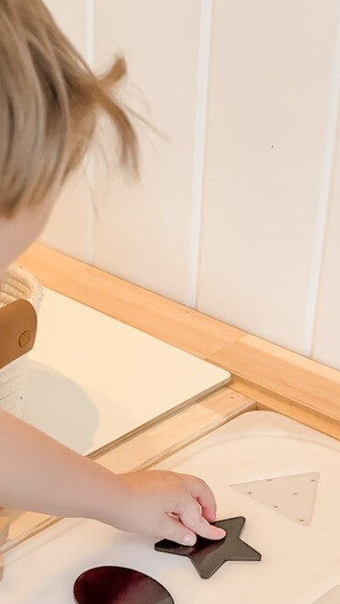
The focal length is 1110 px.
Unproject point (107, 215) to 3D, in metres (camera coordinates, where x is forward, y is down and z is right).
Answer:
(1.07, -0.08, -0.06)

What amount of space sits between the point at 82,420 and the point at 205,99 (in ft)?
0.96

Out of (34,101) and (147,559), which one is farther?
(147,559)

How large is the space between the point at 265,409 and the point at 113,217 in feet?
0.95

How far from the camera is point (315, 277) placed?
0.91 metres

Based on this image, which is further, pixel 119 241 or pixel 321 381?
pixel 119 241

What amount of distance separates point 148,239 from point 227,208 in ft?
0.36

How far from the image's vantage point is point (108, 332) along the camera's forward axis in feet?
3.19

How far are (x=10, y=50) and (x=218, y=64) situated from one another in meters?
0.56

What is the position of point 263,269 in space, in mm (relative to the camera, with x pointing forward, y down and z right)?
(951, -27, 79)

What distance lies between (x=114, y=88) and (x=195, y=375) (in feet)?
1.47

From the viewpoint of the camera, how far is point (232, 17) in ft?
2.94

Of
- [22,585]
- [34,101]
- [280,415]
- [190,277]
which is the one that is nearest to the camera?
[34,101]

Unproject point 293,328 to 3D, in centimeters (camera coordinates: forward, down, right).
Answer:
(95, 2, 11)

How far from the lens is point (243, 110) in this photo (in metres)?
0.92

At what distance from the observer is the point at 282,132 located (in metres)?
0.89

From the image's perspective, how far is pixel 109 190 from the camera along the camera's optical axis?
104 cm

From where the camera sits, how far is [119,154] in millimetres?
473

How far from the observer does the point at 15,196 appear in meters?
0.40

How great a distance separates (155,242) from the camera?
3.39 ft

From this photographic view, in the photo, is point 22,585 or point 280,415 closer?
point 22,585

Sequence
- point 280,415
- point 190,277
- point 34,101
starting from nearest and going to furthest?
point 34,101 < point 280,415 < point 190,277

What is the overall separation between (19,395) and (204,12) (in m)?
0.35
